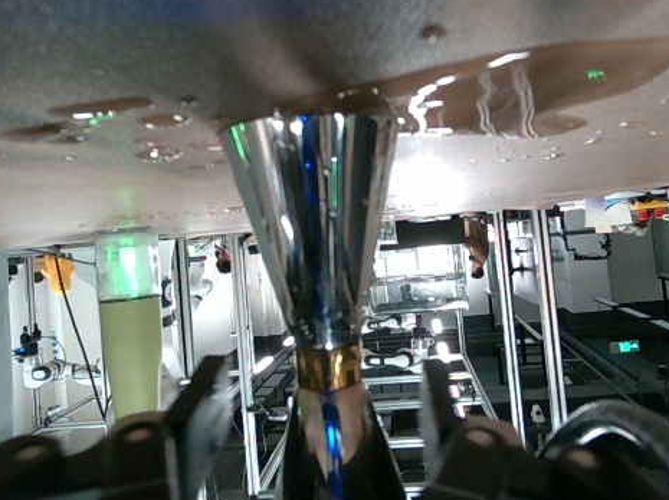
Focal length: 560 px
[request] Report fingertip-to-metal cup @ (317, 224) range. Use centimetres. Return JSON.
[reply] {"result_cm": 7.7}
